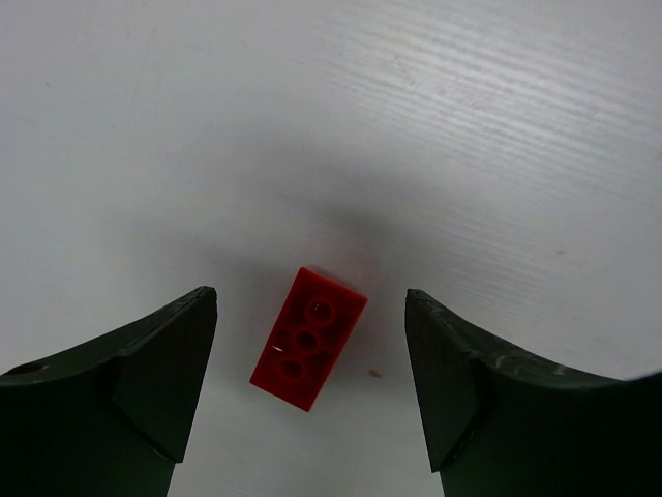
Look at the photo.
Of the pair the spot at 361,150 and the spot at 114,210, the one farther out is the spot at 114,210.
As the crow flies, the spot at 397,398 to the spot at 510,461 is 14.3 cm.
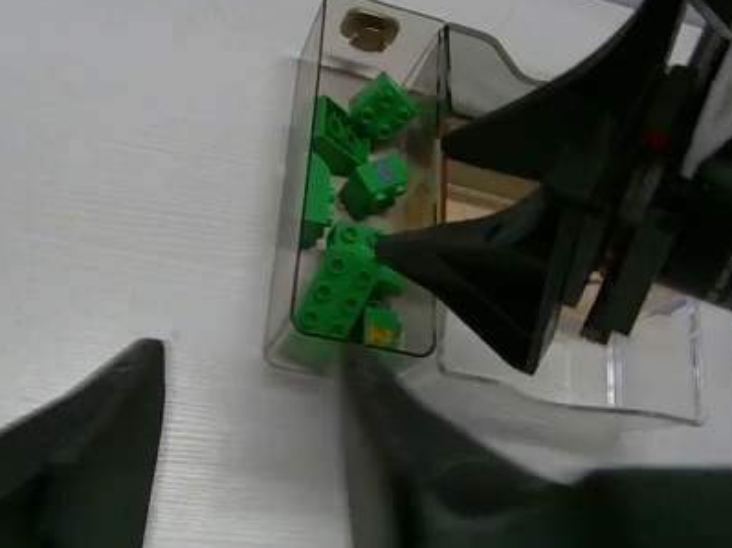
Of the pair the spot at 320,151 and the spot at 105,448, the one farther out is the spot at 320,151.
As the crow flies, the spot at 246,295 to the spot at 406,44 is 20.4 cm.
